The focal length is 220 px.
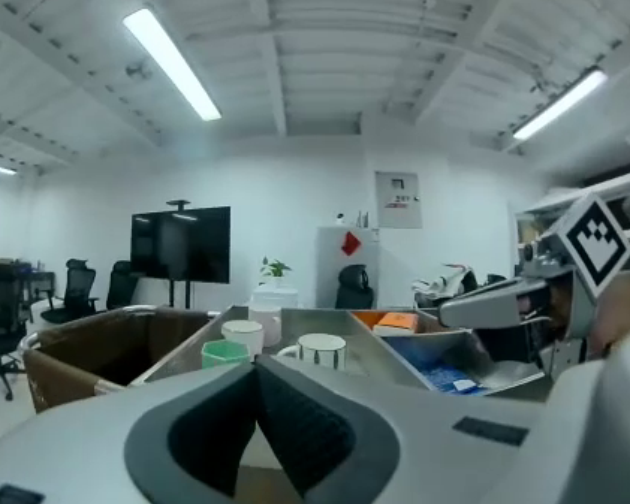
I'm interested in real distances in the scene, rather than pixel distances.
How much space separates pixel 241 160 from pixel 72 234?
286.3cm

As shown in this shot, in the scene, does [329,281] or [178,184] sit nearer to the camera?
[329,281]

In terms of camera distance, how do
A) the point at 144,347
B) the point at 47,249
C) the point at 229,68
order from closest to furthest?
1. the point at 144,347
2. the point at 229,68
3. the point at 47,249

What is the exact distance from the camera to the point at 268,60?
135.2 cm

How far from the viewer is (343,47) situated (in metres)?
1.476

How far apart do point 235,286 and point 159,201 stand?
1.461m

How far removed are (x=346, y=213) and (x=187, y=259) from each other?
5.528 feet

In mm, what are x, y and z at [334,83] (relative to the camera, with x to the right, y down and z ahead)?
(263, -1599, 1906)

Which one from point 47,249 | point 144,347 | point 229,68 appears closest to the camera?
point 144,347

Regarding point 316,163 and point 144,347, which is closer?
point 144,347

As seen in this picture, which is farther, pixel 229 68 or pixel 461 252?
pixel 461 252

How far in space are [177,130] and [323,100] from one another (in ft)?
6.129

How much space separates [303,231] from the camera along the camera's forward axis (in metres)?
2.416

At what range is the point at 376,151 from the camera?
2316 millimetres

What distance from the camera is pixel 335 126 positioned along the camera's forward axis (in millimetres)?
2514

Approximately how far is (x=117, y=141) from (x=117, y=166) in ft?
1.269

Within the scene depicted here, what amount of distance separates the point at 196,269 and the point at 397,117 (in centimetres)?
267.8

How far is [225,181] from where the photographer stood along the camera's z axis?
7.822 feet

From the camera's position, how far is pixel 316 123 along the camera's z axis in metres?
2.506

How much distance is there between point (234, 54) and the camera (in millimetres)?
1403

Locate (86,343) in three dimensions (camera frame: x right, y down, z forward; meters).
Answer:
(-0.491, 0.215, 0.316)

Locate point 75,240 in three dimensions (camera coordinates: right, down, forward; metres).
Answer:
(-3.457, -0.170, 2.132)

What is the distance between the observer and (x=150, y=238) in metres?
1.887
